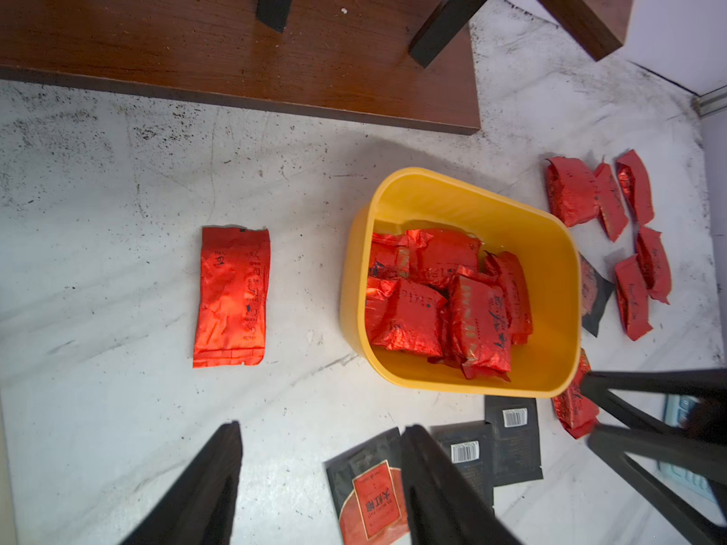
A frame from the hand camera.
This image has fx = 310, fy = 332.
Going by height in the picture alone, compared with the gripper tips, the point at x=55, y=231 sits higher.
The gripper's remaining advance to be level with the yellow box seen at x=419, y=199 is 22.4 centimetres.
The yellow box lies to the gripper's right.
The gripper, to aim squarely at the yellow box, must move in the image up.
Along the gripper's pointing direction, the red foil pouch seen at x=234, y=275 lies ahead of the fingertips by 15.1 centimetres.
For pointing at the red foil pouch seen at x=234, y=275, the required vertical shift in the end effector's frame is down.
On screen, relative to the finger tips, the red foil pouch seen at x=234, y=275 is higher.
